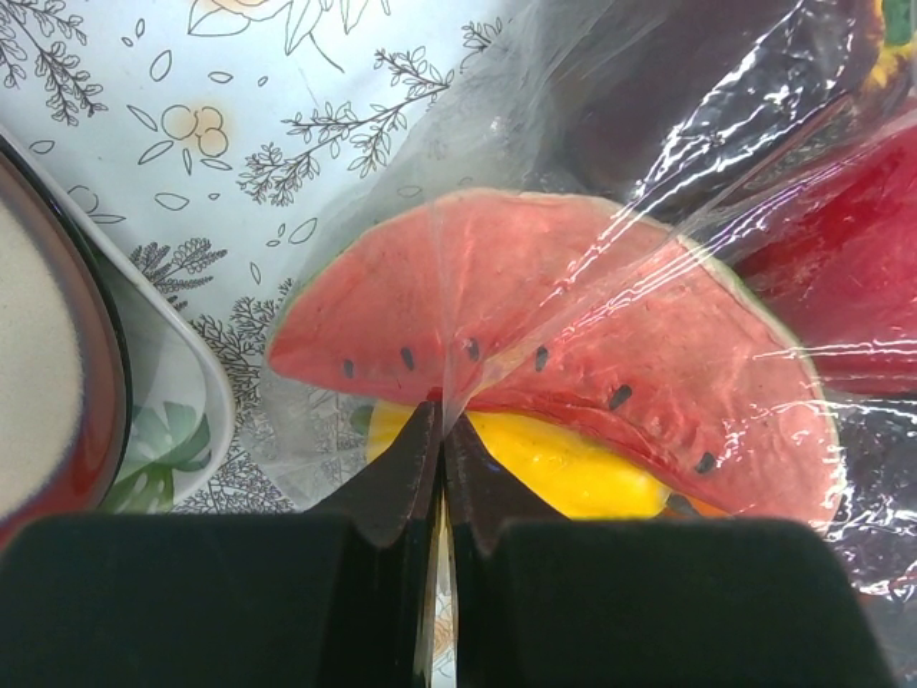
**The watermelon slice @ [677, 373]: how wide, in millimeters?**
Somewhere near 56 millimeters.

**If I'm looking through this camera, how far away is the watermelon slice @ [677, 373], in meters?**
Roughly 0.134 meters.

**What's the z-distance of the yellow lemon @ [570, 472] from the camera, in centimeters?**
Around 14.7 centimeters.

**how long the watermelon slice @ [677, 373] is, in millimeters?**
124 millimeters or so.

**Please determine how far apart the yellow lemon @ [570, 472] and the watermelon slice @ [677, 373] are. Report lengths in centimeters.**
Looks like 3.7 centimeters.

